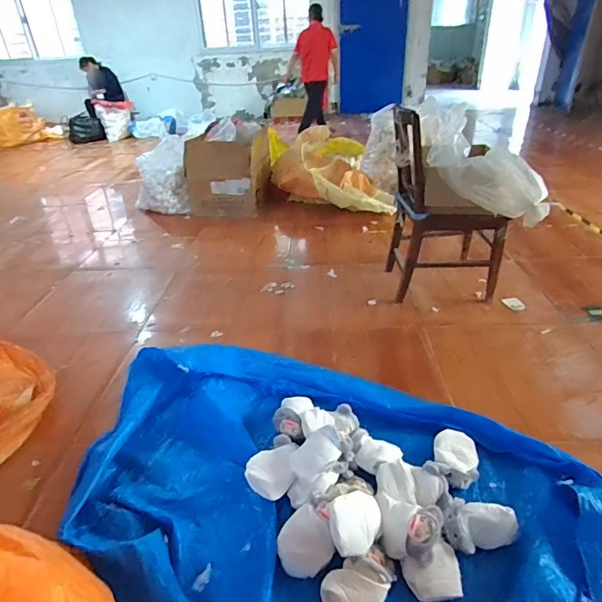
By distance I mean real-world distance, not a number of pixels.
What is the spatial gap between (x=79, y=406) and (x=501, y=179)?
1597 mm

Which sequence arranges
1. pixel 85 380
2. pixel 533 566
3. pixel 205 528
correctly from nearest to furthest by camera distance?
pixel 533 566 → pixel 205 528 → pixel 85 380

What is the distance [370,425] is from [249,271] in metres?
0.993

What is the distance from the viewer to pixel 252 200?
2.683 meters

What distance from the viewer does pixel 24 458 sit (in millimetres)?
1222

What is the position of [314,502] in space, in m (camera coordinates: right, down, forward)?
(0.031, 0.476, 1.004)

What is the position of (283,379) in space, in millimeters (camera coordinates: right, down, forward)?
(-58, 261, 1420)

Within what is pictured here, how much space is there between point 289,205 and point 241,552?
2.299 m

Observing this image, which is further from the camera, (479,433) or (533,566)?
(479,433)

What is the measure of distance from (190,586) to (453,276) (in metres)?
1.683

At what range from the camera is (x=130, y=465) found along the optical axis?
3.826ft

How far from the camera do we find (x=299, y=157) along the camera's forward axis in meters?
2.667

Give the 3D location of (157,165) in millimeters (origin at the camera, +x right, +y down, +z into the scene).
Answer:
(-915, -864, 2722)

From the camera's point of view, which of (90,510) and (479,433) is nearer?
(90,510)

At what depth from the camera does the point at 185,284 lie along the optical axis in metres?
2.029

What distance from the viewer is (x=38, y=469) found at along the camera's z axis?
1193mm

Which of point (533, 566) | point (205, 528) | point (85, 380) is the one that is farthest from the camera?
point (85, 380)

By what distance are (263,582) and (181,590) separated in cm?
17.2

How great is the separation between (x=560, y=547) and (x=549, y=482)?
16.2 centimetres

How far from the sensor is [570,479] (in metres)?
1.029

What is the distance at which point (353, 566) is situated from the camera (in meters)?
0.917

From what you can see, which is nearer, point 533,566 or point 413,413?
point 533,566

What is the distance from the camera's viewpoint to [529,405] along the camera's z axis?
1.366 m
